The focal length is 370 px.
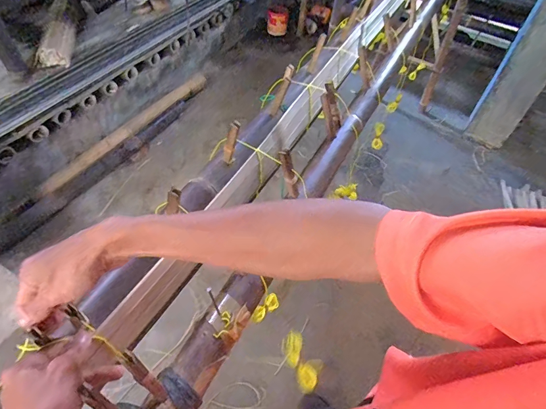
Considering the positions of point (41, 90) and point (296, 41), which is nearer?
point (41, 90)

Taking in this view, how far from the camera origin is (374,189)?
1.768m

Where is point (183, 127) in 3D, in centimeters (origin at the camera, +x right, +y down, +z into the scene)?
(-43.6, -37.8, 179.1)

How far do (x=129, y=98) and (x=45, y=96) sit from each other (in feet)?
1.208

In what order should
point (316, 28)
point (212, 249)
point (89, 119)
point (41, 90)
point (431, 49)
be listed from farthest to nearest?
1. point (316, 28)
2. point (431, 49)
3. point (89, 119)
4. point (41, 90)
5. point (212, 249)

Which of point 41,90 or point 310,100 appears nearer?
point 310,100

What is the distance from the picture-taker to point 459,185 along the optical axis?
1681mm

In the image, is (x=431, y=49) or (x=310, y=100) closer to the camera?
(x=310, y=100)

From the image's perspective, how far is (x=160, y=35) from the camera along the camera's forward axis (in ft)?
5.572

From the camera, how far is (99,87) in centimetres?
157.3

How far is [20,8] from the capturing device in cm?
122.2

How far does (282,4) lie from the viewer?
2.132 metres

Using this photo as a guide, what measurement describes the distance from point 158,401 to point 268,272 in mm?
178

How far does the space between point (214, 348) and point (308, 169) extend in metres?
0.314

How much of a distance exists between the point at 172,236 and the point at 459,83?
2.121m

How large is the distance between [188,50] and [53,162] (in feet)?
2.784

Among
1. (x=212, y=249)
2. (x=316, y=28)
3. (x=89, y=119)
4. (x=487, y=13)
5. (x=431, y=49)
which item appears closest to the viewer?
(x=212, y=249)

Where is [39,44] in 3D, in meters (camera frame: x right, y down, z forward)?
(-0.830, -0.570, 1.302)

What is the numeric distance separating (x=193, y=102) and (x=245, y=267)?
1733 millimetres

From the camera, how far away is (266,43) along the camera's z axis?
2225 millimetres

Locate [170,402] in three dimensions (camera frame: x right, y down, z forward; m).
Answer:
(-0.100, 0.194, 0.357)

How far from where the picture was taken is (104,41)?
1520 millimetres

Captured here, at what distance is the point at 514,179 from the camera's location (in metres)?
1.772
